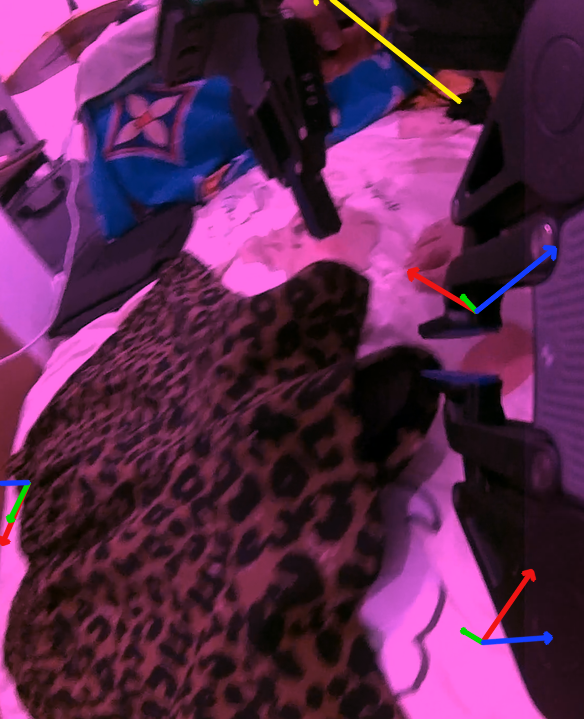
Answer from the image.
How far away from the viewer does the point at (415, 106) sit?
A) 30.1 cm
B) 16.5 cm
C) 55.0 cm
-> C)
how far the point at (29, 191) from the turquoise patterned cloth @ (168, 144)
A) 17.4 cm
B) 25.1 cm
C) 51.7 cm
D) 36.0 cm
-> C)
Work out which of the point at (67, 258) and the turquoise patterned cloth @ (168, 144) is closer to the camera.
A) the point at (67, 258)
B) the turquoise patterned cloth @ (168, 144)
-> B)
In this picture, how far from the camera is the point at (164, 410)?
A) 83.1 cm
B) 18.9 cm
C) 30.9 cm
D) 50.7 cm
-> C)
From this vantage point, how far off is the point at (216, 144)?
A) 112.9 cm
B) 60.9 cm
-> B)
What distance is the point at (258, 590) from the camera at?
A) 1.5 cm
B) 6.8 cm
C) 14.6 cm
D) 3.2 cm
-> C)
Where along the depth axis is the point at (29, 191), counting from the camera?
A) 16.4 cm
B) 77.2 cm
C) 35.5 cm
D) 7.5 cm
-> B)
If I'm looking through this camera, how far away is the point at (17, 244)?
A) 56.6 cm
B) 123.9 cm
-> A)
